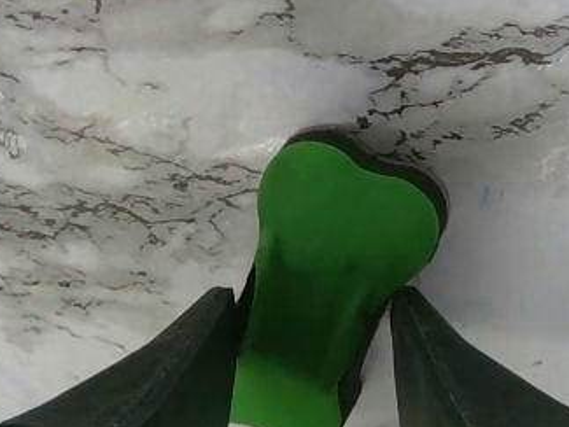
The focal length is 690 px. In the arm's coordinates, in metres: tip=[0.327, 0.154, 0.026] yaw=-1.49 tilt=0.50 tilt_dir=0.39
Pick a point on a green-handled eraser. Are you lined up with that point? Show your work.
Green-handled eraser: at (351, 219)
Going straight down, the gripper lands at: (314, 304)
Error right in the picture ≈ 0.009 m
Error up in the picture ≈ 0.023 m
Picture right, in the arm's axes = (cos(yaw), sin(yaw)) = (cos(-1.49), sin(-1.49)) = (0.081, -0.997)
Picture up, in the arm's axes = (-sin(yaw), cos(yaw)) = (0.997, 0.081)
Move = error right × picture right + error up × picture up = 0.009 × (0.081, -0.997) + 0.023 × (0.997, 0.081) = (0.024, -0.007) m
Goal = tip + move = (0.327, 0.154) + (0.024, -0.007) = (0.351, 0.147) m
Distance to move = √(0.024² + (-0.007)²) = 0.025 m
Lined up (within 0.02 m)? 0.025 ≥ 0.02, so no
